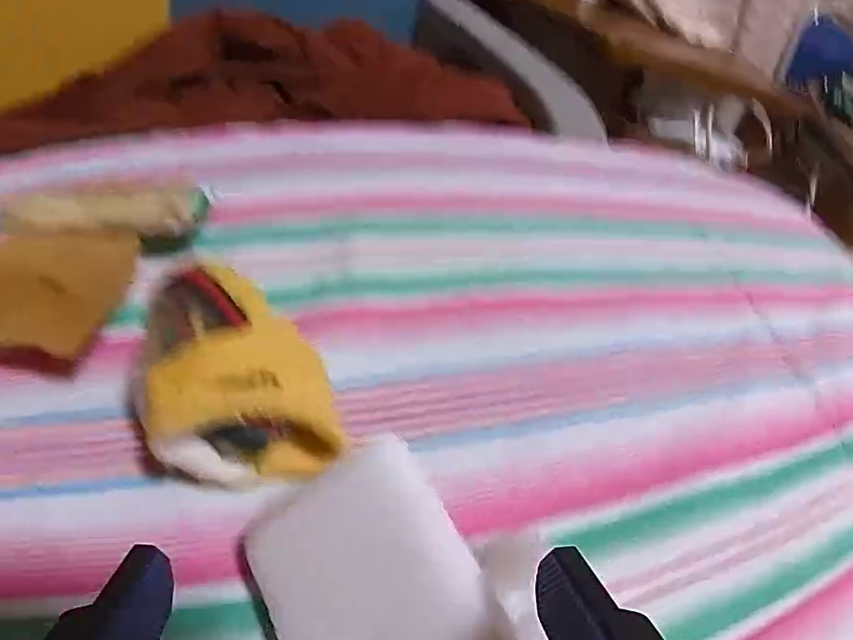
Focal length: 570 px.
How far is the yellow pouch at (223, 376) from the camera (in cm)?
18.1
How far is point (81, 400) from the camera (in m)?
0.200
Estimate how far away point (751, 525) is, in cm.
19.0
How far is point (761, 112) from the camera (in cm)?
68.4
